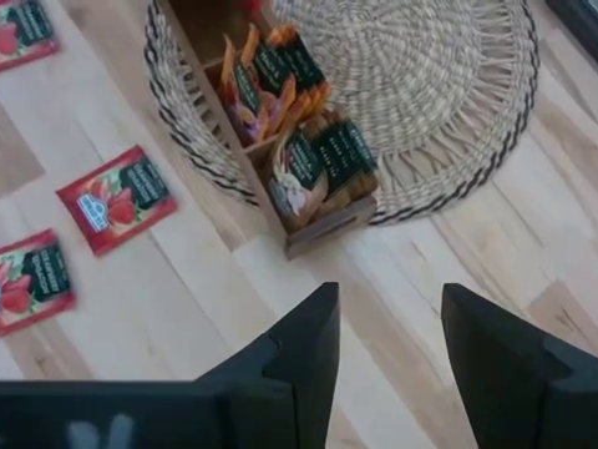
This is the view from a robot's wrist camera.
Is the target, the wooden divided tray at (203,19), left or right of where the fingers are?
Left
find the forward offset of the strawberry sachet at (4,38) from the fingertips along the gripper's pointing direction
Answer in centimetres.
29 cm
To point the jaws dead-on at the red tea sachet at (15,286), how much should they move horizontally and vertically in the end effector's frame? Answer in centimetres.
27 cm to the left; 10 cm down
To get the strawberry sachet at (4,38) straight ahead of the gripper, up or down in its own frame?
Up
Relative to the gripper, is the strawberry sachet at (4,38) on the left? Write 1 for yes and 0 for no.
1
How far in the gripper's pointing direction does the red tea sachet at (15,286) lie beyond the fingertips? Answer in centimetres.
18 cm
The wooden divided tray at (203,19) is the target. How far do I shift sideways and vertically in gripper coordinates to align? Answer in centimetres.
14 cm to the left; 10 cm up
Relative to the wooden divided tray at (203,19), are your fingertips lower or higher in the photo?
Lower
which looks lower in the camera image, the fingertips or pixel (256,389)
Pixel (256,389)
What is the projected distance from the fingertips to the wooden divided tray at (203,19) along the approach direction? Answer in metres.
0.28 m
